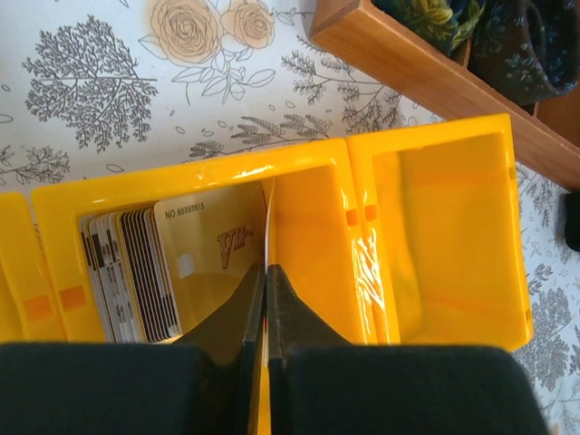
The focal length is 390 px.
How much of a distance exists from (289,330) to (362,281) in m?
0.099

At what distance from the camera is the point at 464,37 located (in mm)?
251

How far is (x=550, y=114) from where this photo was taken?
0.366m

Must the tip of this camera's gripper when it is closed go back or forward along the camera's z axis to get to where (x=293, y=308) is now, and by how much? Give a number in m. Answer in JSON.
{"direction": "back", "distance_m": 0.051}

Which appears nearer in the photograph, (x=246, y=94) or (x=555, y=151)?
(x=246, y=94)

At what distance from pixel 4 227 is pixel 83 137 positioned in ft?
0.300

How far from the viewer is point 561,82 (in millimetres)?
272

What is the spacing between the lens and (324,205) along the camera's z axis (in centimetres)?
18.0

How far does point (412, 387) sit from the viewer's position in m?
0.031

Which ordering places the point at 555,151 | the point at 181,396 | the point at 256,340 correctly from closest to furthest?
1. the point at 181,396
2. the point at 256,340
3. the point at 555,151

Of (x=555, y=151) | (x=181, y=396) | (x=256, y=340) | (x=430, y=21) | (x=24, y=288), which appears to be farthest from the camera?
(x=555, y=151)

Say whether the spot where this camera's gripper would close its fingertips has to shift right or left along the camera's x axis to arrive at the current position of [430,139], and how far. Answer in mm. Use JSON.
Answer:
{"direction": "right", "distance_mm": 80}

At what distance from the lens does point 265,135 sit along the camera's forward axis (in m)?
0.239

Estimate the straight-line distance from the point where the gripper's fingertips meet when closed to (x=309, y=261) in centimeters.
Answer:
5.6

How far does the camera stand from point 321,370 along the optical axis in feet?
0.105

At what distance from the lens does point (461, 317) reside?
0.918ft

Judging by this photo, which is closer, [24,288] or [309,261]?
[24,288]

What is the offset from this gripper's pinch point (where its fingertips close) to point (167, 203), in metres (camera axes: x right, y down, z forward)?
(-0.043, -0.026, 0.013)

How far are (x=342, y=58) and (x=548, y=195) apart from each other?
277 millimetres

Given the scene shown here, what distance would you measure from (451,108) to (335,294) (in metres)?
0.189

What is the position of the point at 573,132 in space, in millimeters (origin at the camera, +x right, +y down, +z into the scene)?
(250, -75, 353)

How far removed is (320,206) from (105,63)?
12.9 cm

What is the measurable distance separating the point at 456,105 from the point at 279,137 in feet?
0.463

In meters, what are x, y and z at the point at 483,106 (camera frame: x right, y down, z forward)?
(0.138, -0.079, 0.284)

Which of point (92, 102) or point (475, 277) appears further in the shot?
point (475, 277)

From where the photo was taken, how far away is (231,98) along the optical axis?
227 millimetres

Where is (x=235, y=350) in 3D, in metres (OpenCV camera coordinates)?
(-0.010, 0.024, 0.071)
